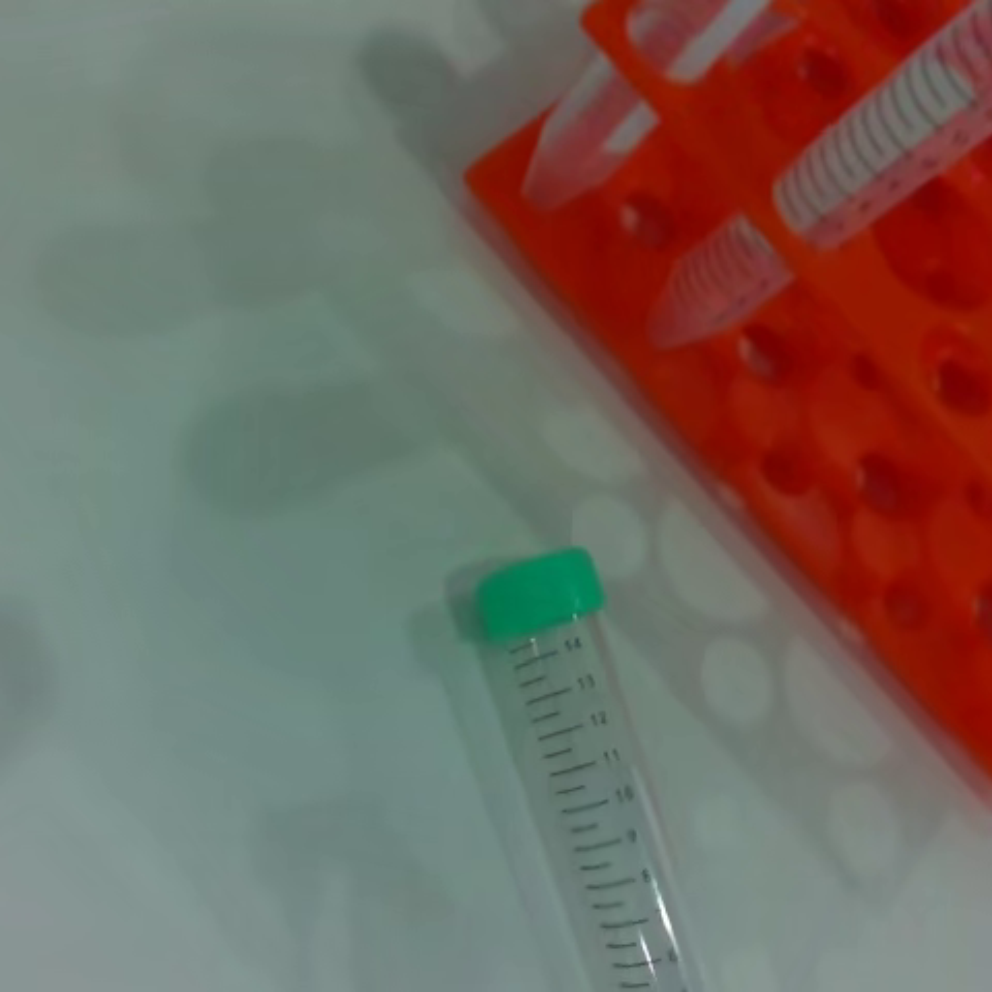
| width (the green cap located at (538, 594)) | 1.2 centimeters. |
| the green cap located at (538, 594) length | 2.1 centimeters. |
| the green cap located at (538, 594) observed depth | 21.3 centimeters. |
